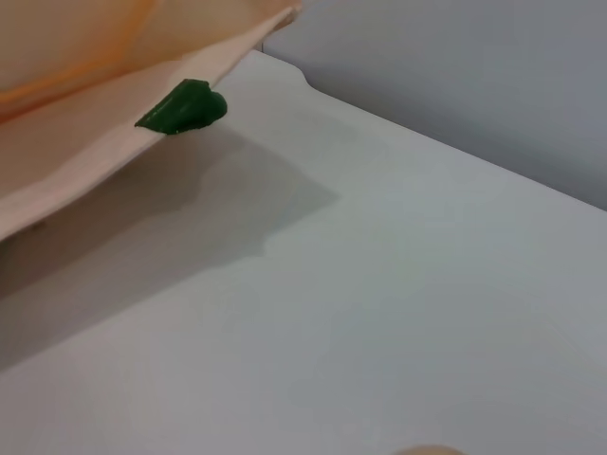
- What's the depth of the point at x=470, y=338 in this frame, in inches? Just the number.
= 12.4
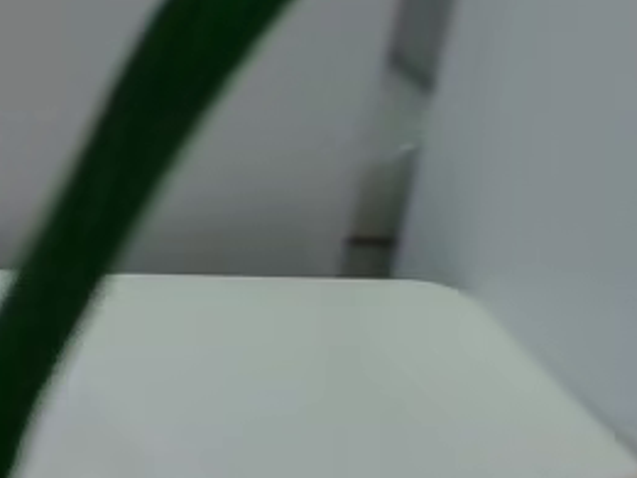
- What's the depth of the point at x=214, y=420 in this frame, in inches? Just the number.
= 25.1
